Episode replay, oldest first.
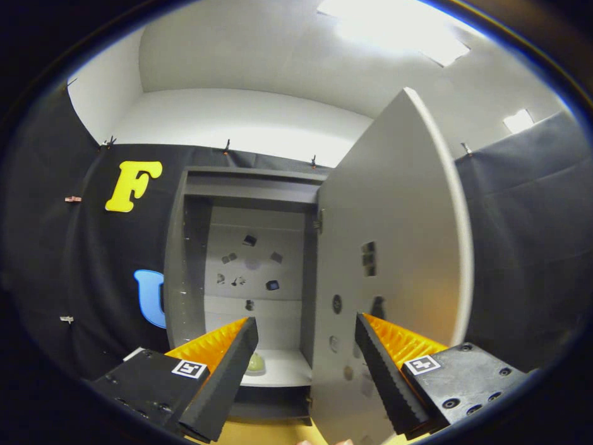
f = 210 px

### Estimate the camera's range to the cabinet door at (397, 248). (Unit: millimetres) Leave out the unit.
193

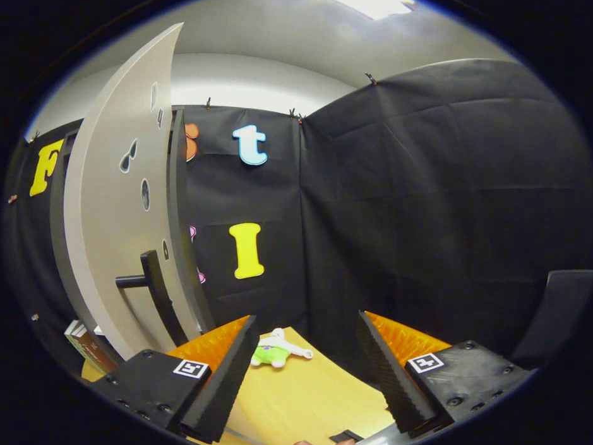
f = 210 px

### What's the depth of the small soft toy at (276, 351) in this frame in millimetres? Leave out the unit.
615

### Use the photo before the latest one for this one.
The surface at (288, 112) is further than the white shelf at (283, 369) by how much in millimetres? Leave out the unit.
997

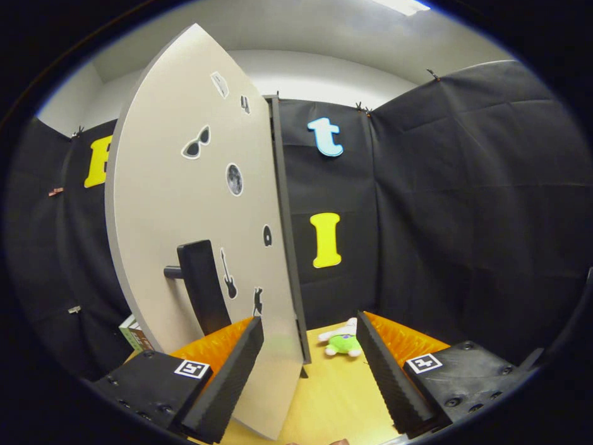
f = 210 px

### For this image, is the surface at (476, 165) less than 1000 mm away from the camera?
Yes

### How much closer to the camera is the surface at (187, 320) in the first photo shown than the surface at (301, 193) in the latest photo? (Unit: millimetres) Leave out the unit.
635

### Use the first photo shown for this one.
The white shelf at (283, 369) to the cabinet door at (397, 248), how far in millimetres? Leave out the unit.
544

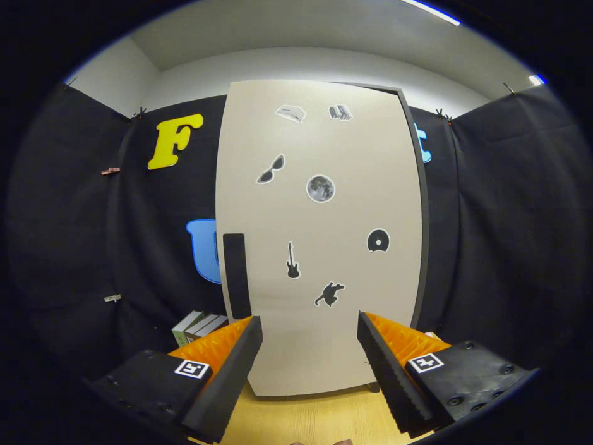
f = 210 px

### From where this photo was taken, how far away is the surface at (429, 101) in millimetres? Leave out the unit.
962

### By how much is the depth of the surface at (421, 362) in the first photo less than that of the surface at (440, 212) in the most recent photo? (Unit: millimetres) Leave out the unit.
886

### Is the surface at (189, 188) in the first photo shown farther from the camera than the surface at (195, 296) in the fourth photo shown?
No

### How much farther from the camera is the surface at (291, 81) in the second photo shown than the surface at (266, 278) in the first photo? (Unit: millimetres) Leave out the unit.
644

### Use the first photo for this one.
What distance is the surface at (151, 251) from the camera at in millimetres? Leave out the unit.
748

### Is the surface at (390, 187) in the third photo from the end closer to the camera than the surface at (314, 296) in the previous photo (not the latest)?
Yes

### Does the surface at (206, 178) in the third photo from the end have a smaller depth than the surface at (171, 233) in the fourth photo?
No

